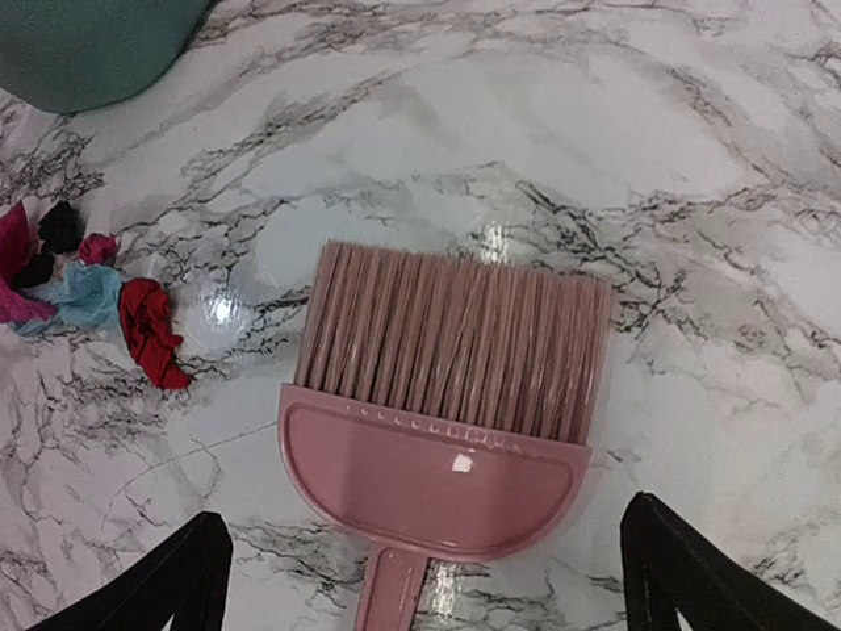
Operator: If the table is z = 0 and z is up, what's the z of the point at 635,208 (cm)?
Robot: 0.0 centimeters
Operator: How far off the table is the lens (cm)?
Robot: 17.2 centimeters
